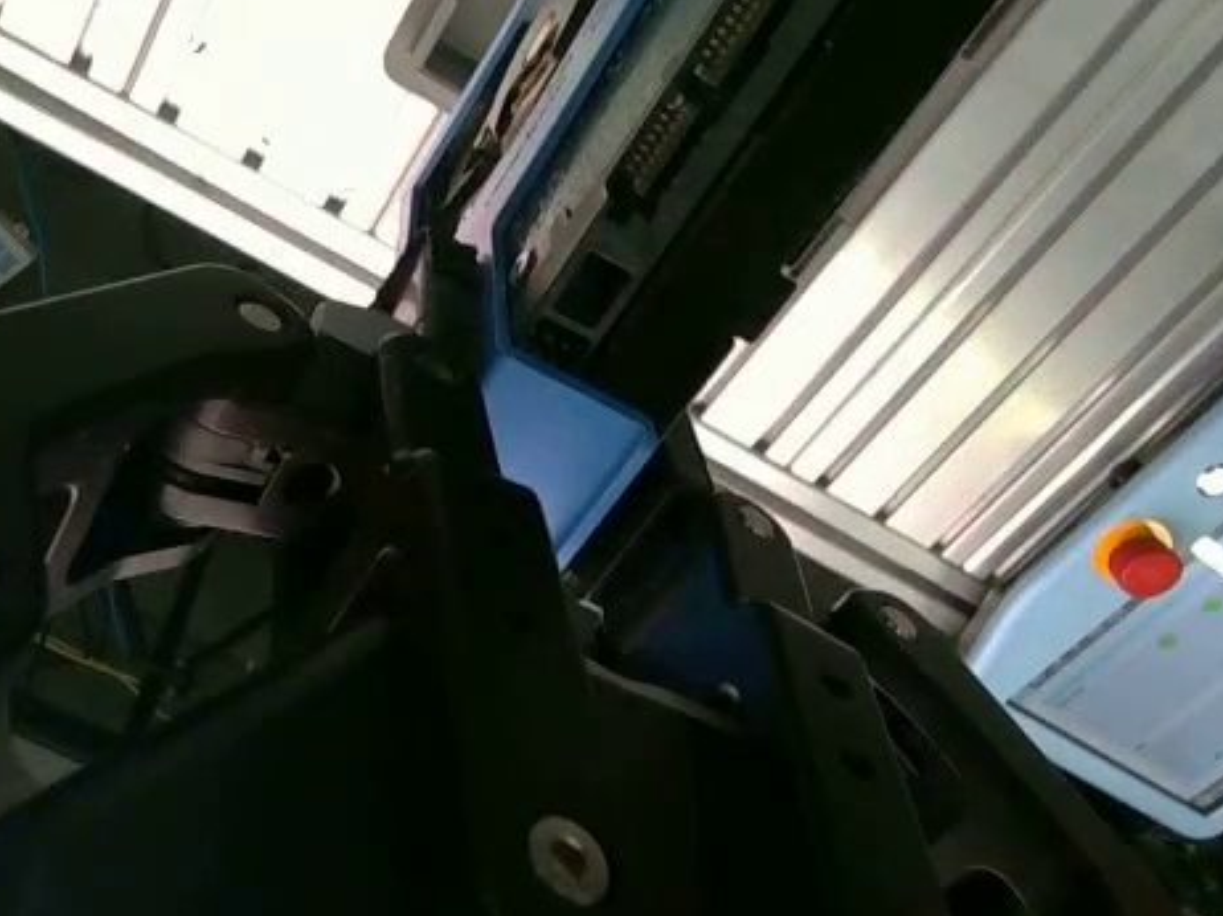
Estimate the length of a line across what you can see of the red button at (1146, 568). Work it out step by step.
Real size ≈ 3.0 cm
Endpoints: (1121, 543), (1168, 590)
Size in the image = √((1168 - 1121)² + (590 - 543)²) = 66 px
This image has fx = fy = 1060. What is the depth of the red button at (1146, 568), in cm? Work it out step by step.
Distance = focal length · real size / size in the image = 1060 · 3.0 / 66 = 48.2 cm
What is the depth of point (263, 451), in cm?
10.8
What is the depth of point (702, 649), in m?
0.109
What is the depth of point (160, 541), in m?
0.106
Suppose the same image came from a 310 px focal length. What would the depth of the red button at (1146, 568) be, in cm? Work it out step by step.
Distance = focal length · real size / size in the image = 310 · 3.0 / 66 = 14.1 cm
